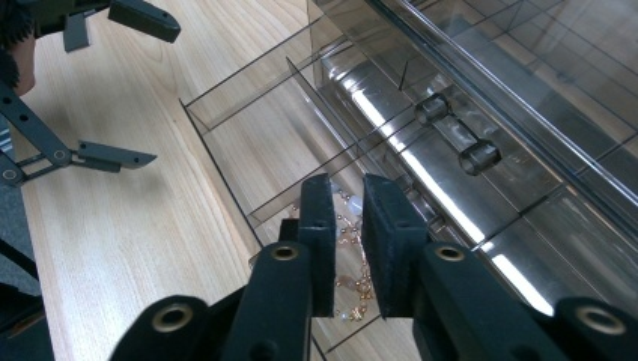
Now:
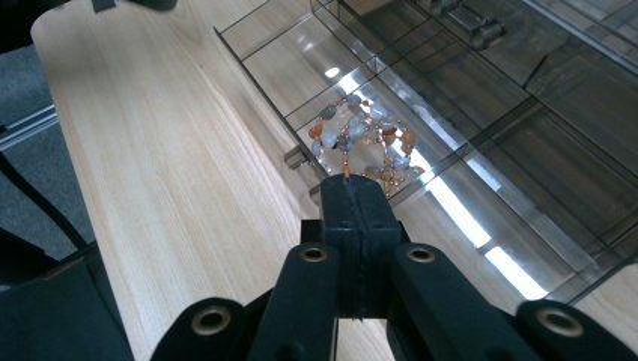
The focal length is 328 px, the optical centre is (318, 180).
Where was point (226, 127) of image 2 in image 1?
[197, 195]
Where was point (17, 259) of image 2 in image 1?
out of view
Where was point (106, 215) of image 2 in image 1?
[61, 298]
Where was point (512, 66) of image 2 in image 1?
[506, 191]
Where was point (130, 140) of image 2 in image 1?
[93, 207]
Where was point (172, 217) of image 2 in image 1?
[133, 303]
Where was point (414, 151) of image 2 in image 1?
hidden
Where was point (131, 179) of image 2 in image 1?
[92, 255]
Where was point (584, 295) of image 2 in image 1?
out of view
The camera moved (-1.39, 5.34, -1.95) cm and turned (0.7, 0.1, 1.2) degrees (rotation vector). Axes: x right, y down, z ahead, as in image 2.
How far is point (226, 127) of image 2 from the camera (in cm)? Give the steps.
Same point in image 1: (197, 195)
Lens distortion: small
Corrected for the turn = (197, 195) rotated by (-0.7, -0.1, -1.2) degrees = (197, 202)
Shift in y = 202 - 127 = 75 px
Pixels from centre = 202 - 180 = 22 px
Depth = (focal length * move down - pixels from centre * move ahead) / shift = (328 * 5.34 - 22 * (-1.95)) / 75 = (1751.52 - (-42.9)) / 75 = 1794.42 / 75 = 23.9 cm
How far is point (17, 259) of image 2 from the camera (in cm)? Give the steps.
Same point in image 1: out of view, so can't triangulate
Depth: about 37.6 cm
